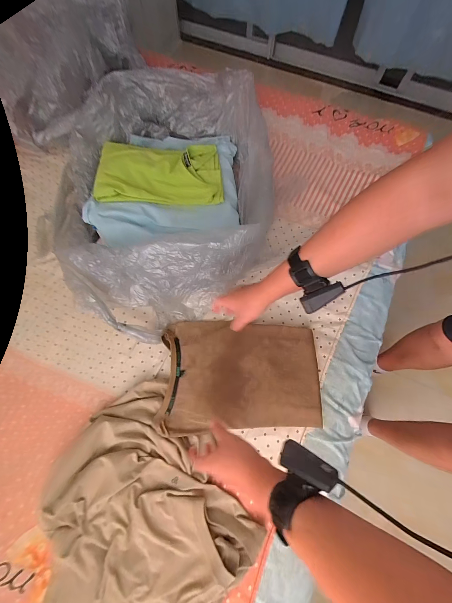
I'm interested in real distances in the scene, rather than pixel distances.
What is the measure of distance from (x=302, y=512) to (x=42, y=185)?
0.993 meters

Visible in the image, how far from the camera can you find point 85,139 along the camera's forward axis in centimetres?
65.6

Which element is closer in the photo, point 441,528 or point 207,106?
point 207,106

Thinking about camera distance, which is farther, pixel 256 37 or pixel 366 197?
pixel 256 37

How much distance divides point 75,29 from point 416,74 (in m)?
1.566

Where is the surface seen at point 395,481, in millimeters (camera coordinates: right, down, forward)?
(711, 752, 1020)

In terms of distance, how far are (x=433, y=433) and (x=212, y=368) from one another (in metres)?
0.587

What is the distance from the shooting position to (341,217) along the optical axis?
0.335 m

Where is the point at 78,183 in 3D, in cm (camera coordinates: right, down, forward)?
(-40.4, -32.4, 66.7)

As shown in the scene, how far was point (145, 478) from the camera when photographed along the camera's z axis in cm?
52.1

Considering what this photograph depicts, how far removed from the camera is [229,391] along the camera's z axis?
1.875ft

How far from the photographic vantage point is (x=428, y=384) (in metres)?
1.060

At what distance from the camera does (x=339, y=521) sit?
10.53 inches

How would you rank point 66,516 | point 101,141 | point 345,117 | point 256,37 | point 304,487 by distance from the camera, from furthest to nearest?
point 256,37
point 345,117
point 101,141
point 66,516
point 304,487

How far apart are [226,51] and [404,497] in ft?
7.294

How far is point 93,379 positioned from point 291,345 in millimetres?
498

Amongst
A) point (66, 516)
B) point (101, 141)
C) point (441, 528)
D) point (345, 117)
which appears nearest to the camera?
point (66, 516)

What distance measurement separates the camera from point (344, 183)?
0.755 meters

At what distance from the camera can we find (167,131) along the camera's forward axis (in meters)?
0.754

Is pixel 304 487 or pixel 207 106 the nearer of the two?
pixel 304 487

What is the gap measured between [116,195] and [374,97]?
5.244 feet

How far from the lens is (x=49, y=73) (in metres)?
0.624

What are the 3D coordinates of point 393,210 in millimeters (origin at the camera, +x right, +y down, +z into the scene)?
(201, -109, 292)
